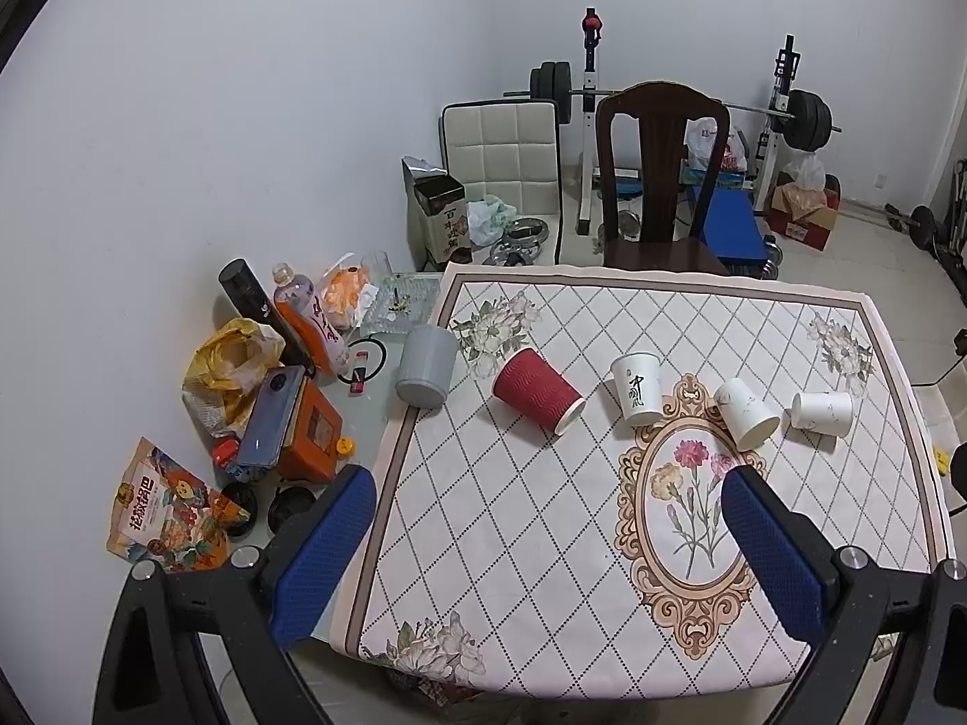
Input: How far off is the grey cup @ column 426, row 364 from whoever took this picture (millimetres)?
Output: Looks like 580 millimetres.
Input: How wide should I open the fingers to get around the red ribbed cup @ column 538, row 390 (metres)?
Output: About 0.07 metres across.
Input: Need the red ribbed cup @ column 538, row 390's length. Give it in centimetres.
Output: around 12 centimetres
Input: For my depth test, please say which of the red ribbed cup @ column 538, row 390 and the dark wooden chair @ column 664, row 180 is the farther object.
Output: The more distant is the dark wooden chair.
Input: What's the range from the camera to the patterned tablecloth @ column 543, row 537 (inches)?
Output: It's about 19 inches away.
